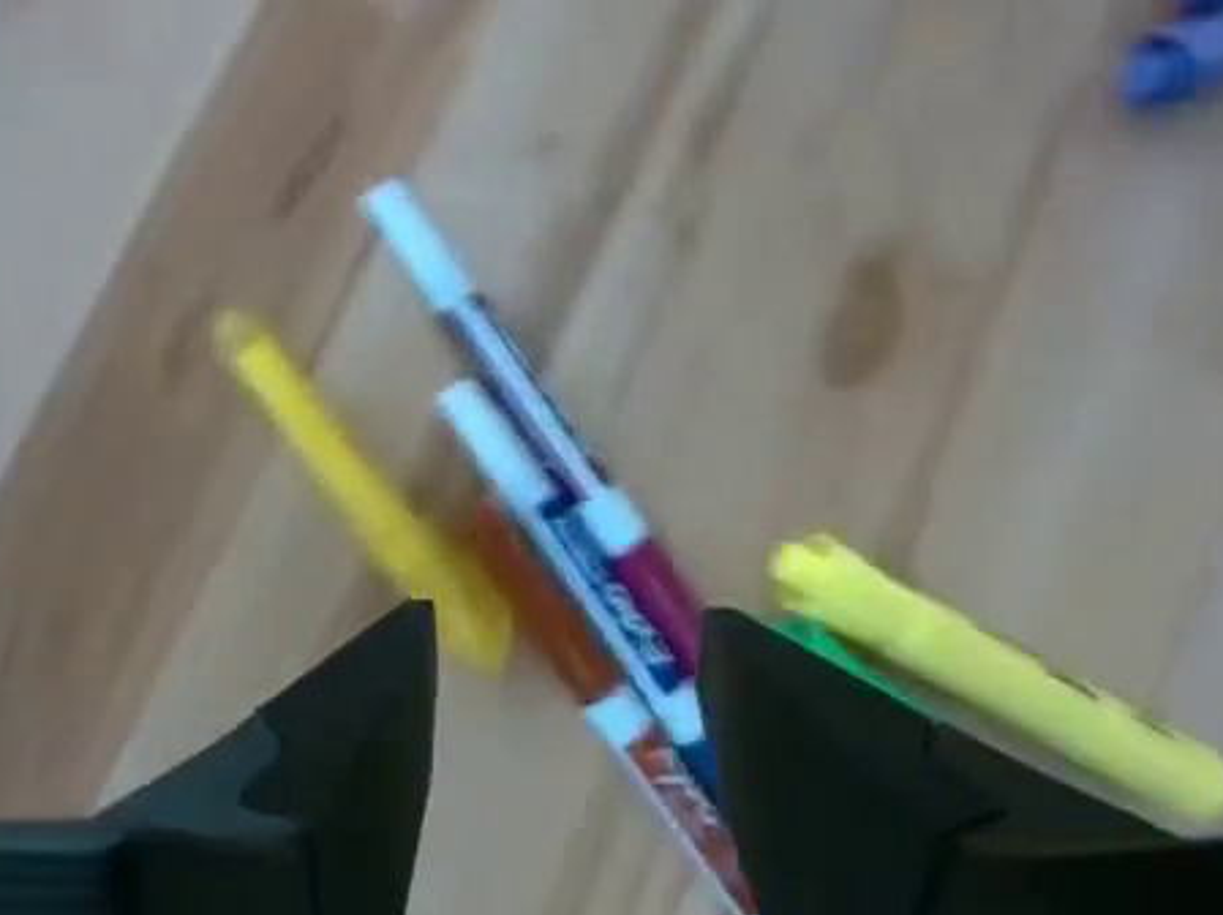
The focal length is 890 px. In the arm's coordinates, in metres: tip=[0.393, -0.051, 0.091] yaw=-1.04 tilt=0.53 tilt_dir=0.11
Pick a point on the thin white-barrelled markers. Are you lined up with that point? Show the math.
Thin white-barrelled markers: at (567, 559)
Where the gripper would land: (472, 640)
Offset right in the image ≈ 0.019 m
Offset up in the image ≈ 0.017 m
Image right, in the arm's axes = (cos(yaw), sin(yaw)) = (cos(-1.04), sin(-1.04)) = (0.506, -0.862)
Image up, in the arm's axes = (-sin(yaw), cos(yaw)) = (0.862, 0.506)
Move = offset right * image right + offset up * image up = 0.019 * (0.506, -0.862) + 0.017 * (0.862, 0.506) = (0.024, -0.008) m
Goal = tip + move = (0.393, -0.051) + (0.024, -0.008) = (0.417, -0.059) m
Length of the move = sqrt(0.024^2 + (-0.008)^2) = 0.025 m
Lined up (within 0.02 m)? 0.025 >= 0.02, so no
